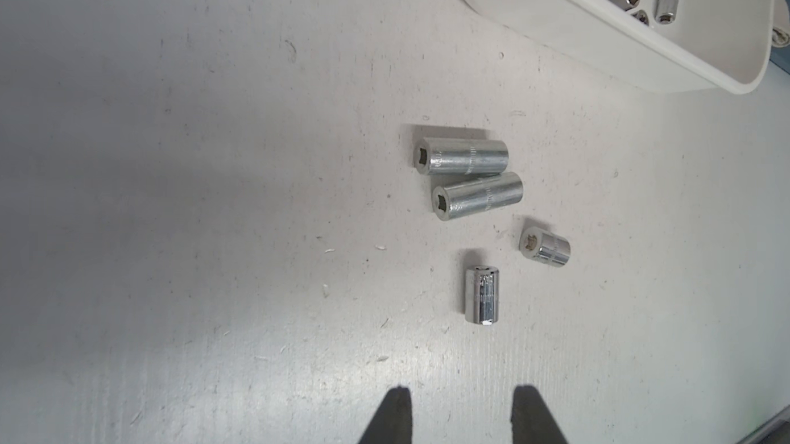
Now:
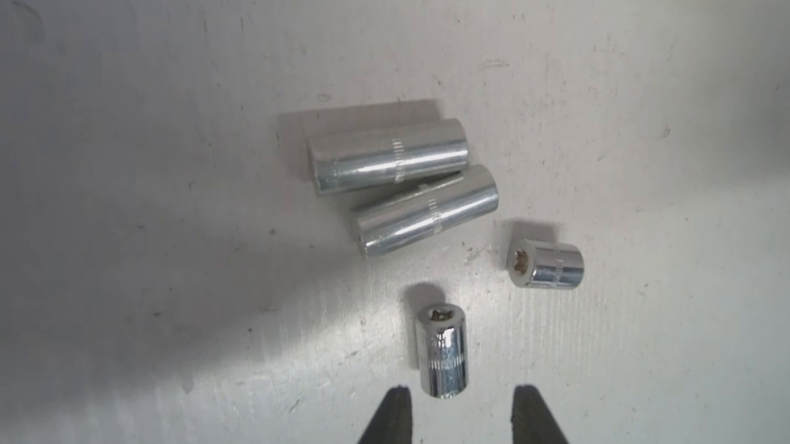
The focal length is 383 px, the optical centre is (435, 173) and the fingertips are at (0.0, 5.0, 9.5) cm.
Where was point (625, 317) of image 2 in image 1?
[592, 303]
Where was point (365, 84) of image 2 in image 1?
[448, 113]
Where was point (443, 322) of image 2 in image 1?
[485, 270]
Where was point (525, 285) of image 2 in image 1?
[532, 258]
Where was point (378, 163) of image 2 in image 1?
[461, 158]
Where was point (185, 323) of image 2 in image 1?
[332, 247]
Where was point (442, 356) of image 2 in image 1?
[484, 292]
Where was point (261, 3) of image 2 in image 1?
[401, 59]
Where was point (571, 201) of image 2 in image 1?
[559, 210]
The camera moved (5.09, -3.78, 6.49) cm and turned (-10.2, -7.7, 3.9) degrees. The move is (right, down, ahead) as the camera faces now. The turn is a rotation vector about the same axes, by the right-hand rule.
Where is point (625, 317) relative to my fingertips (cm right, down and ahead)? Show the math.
Match in image 1: (592, 303)
Lens distortion: small
Without the rotation = (592, 303) rotated by (10.2, 7.7, -3.9) degrees = (654, 224)
Parallax in y = 224 − 317 = -93 px
Pixels from centre = 224 − 173 = 51 px
Depth = (focal length × move down − pixels from centre × move ahead) ÷ parallax = (383 × (-3.78) − 51 × 6.49) ÷ (-93) = (-1447.74 − 330.99) ÷ (-93) = -1778.73 ÷ (-93) = 19.1 cm
Right of the camera ≈ 9.4 cm
Down from the camera ≈ 6.7 cm
Offset = (right, down, depth) − fingertips = (9.4, 6.7, 19.1) − (0.0, 5.0, 9.5) = (9.4, 1.7, 9.6) cm
Between the fingers? no
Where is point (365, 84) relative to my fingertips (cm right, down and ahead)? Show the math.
Match in image 1: (448, 113)
Lens distortion: small
Without the rotation = (448, 113) rotated by (10.2, 7.7, -3.9) degrees = (495, 36)
Parallax in x = 495 − 365 = 130 px
Pixels from centre = 495 − 435 = 60 px
Depth = (focal length × move right − pixels from centre × move ahead) ÷ parallax = (383 × 5.09 − 60 × 6.49) ÷ 130 = (1949.47 − 389.4) ÷ 130 = 1560.07 ÷ 130 = 12.0 cm
Right of the camera ≈ -2.2 cm
Down from the camera ≈ -2.6 cm
Offset = (right, down, depth) − fingertips = (-2.2, -2.6, 12.0) − (0.0, 5.0, 9.5) = (-2.2, -7.6, 2.5) cm
Between the fingers? no
